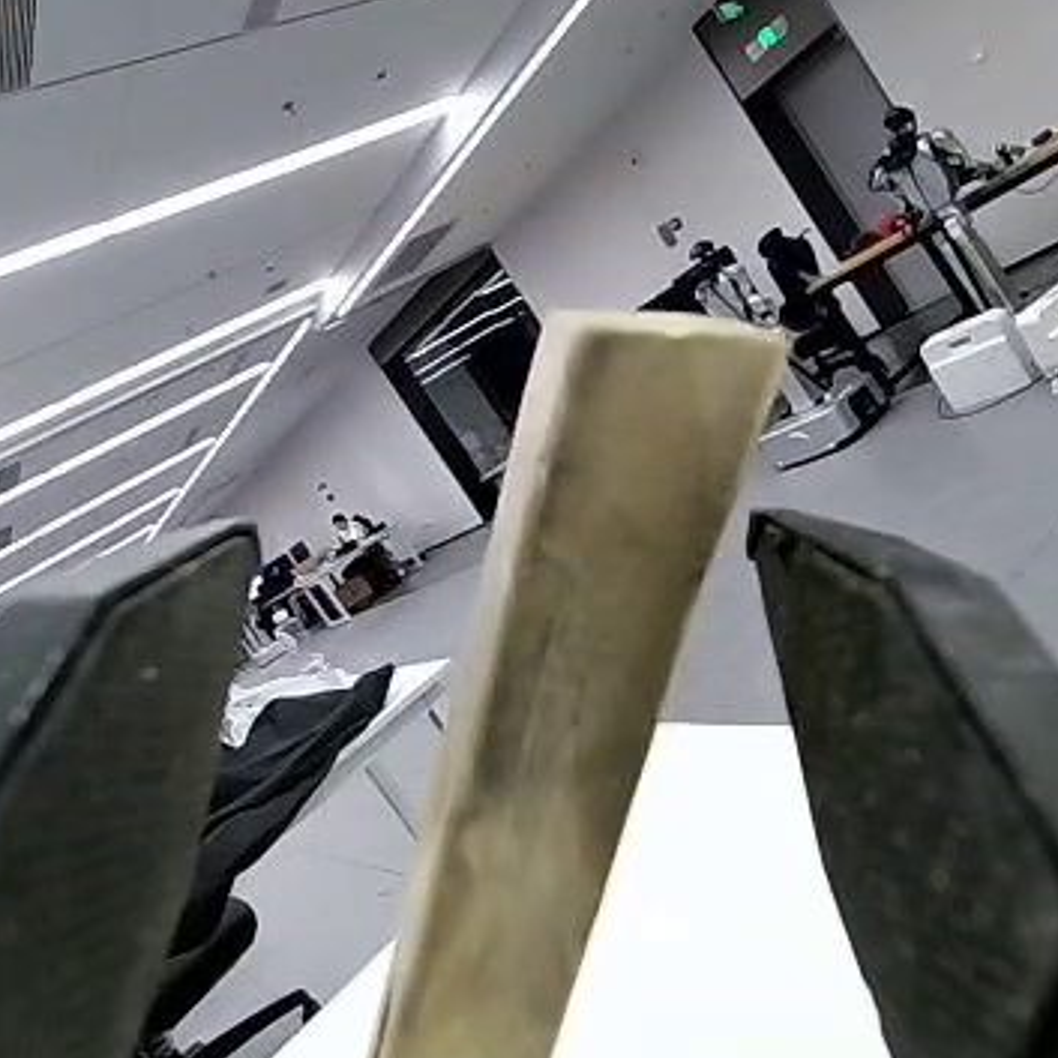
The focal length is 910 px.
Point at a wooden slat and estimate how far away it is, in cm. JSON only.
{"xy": [642, 412], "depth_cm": 9.1}
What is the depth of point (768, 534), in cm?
9.3
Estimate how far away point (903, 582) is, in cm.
7.4
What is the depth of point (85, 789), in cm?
6.4
